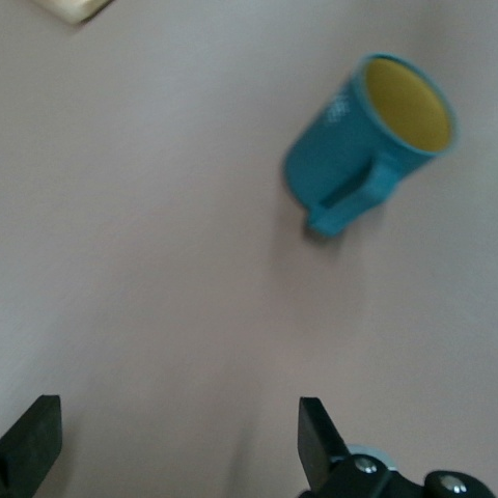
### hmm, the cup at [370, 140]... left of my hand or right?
right

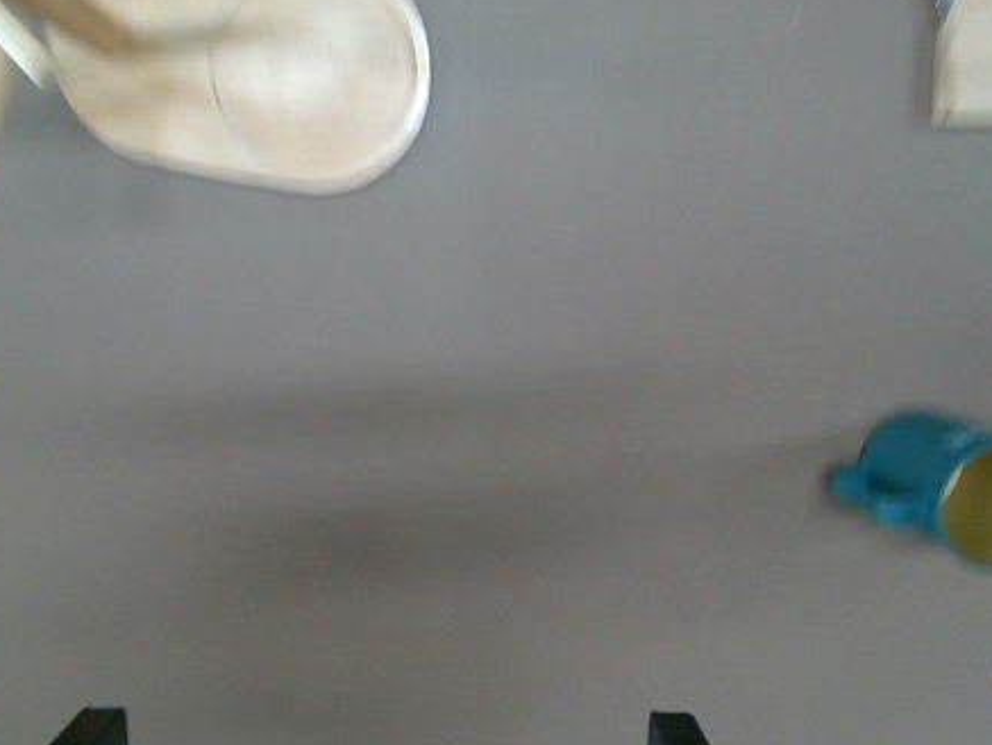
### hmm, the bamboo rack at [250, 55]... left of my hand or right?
left

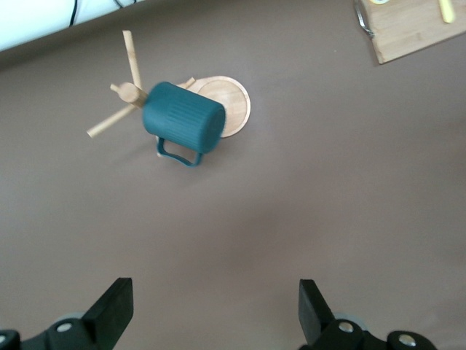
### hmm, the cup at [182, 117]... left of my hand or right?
left

